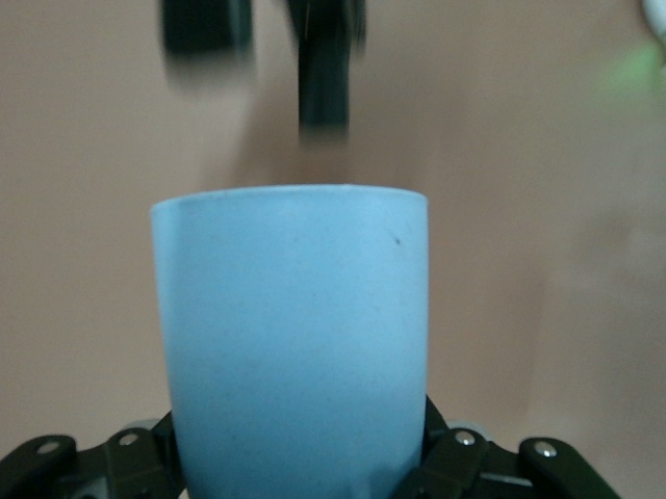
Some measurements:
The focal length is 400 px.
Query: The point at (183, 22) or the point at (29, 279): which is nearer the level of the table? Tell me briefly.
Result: The one that's lower is the point at (29, 279).
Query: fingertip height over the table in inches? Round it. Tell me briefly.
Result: The tool tip's height over the table is 11 inches.
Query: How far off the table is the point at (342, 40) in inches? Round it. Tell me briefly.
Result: Measured up from the table, the point at (342, 40) is at 9 inches.
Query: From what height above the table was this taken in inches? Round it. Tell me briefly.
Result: The lens's height over the table is 18 inches.
